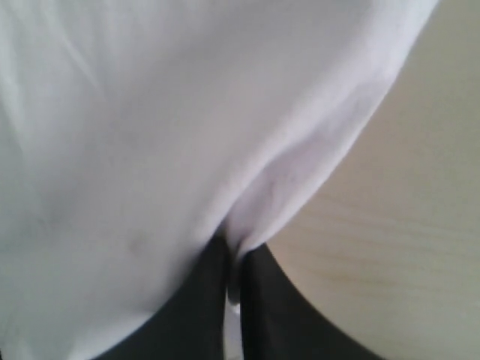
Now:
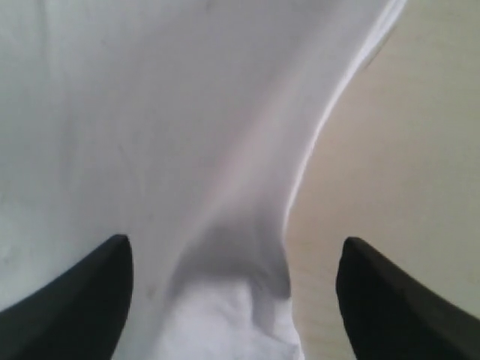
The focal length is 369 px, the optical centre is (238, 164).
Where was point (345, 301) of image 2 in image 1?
on the gripper
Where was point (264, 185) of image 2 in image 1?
[266, 95]
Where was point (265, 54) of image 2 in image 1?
out of view
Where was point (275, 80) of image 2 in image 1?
out of view
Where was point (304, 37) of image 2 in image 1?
out of view
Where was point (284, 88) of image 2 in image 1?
out of view
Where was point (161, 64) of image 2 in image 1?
out of view
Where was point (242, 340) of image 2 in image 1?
hidden
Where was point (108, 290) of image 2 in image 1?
on the gripper
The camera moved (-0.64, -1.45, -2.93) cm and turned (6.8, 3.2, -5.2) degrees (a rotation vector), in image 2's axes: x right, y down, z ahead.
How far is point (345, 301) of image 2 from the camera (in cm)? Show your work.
Match in image 1: it moves with the camera, so can't triangulate
Depth by eye ~ 11.3 cm
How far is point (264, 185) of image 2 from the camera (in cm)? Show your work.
Match in image 1: (266, 95)
Lens distortion: small
With the camera's turn undone = (266, 95) rotated by (-6.8, -3.2, 5.2) degrees = (249, 141)
Shift in y = 141 - 185 = -44 px
Pixels from centre = 141 - 164 = -23 px
Depth = (focal length * move down - pixels from centre * move ahead) / shift = (369 * (-1.45) - (-23) * (-2.93)) / (-44) = (-535.05 - 67.39) / (-44) = -602.44 / (-44) = 13.7 cm
